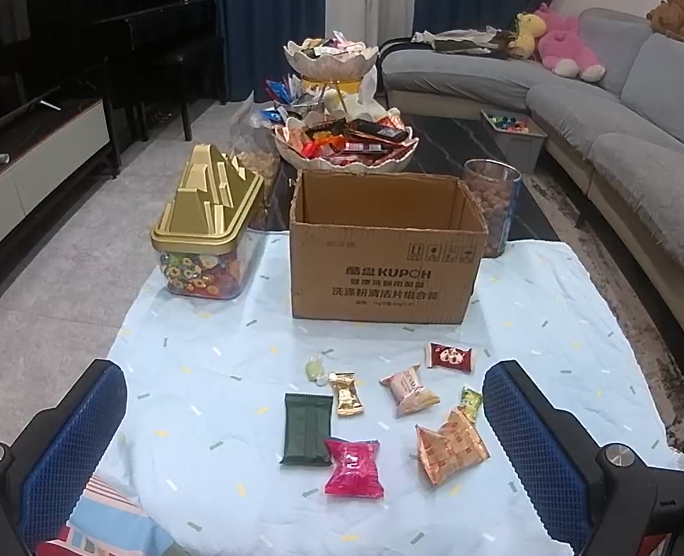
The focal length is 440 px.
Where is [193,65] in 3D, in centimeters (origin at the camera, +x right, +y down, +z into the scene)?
(-81.5, -118.1, 211.2)

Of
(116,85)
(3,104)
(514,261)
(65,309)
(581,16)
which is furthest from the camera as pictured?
(581,16)

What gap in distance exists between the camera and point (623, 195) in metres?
1.154

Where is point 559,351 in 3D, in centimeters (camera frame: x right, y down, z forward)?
(29.8, 10.5, 53.8)

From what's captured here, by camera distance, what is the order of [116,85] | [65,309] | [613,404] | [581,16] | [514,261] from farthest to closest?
[581,16] > [116,85] > [65,309] > [514,261] > [613,404]

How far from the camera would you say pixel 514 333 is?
0.568 m

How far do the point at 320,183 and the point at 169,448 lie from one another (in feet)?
1.318

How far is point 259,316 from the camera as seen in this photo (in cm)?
58.1

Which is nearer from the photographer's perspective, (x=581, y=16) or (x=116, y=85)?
(x=116, y=85)

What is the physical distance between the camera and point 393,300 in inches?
21.73

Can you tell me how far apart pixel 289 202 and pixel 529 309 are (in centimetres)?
48.5

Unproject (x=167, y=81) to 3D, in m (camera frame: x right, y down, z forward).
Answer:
(-0.925, -1.041, 2.011)

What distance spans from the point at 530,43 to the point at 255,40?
5.861 ft

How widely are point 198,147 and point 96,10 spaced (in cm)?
173.6

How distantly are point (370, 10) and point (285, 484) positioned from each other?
2.755 meters

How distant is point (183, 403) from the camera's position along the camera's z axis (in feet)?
1.508

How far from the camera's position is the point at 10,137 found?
3.963ft

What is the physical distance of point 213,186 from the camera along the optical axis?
56.2cm

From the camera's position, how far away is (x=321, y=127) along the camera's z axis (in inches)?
34.20

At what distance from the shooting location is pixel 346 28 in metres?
2.447

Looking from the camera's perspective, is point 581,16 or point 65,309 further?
point 581,16

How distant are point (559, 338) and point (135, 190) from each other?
1.722 meters

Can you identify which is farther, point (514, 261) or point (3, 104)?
point (3, 104)
